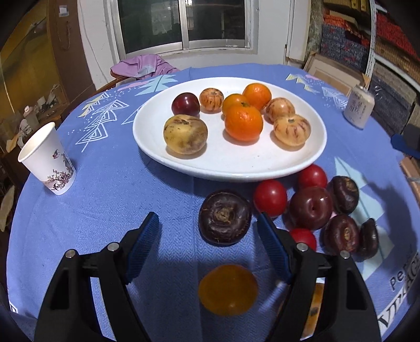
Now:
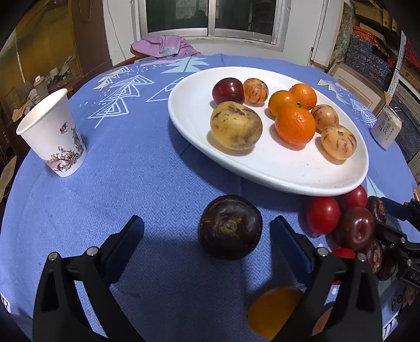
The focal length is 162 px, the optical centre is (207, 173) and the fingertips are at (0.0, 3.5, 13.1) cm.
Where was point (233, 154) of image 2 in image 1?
[185, 158]
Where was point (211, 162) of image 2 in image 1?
[166, 167]
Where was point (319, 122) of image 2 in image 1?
[274, 115]
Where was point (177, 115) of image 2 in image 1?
[139, 133]
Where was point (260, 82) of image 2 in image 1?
[214, 91]
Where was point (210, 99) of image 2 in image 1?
[172, 114]
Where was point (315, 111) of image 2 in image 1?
[269, 105]
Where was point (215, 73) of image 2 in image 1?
[175, 90]
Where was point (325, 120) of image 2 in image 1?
[279, 112]
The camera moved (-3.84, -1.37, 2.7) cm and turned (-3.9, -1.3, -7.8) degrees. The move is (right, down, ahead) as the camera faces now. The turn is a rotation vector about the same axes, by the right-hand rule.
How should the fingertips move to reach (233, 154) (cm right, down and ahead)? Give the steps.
In image 1: (185, 158)
Lens distortion: small
Corrected for the turn = (185, 158) rotated by (3.9, 1.3, 7.8) degrees = (192, 144)
Shift in x = 192 − 233 = -41 px
Pixels from centre = 192 − 207 = -15 px
Depth = (focal length × move right − pixels from centre × move ahead) ÷ shift = (162 × (-3.84) − (-15) × 2.7) ÷ (-41) = (-622.08 − (-40.5)) ÷ (-41) = -581.58 ÷ (-41) = 14.2 cm
Right of the camera = (x − centre x) × depth ÷ focal length = (233 − 207) × 14.2 ÷ 162 = 2.3 cm
Down from the camera = (y − centre y) × depth ÷ focal length = (154 − 173) × 14.2 ÷ 162 = -1.7 cm
From the fingertips = (right, down, depth) − fingertips = (2.3, -1.7, 14.2) − (0.0, 3.5, 13.1) = (2.3, -5.2, 1.1) cm
Would closing now pinch that exact spot? no
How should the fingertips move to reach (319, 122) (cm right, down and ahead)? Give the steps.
In image 1: (274, 115)
Lens distortion: too large to triangulate
Depth by eye ≈ 16.2 cm
Right of the camera ≈ 14.3 cm
Down from the camera ≈ -6.4 cm
From the fingertips = (right, down, depth) − fingertips = (14.3, -6.4, 16.2) − (0.0, 3.5, 13.1) = (14.3, -9.9, 3.1) cm
Would closing now pinch that exact spot? no
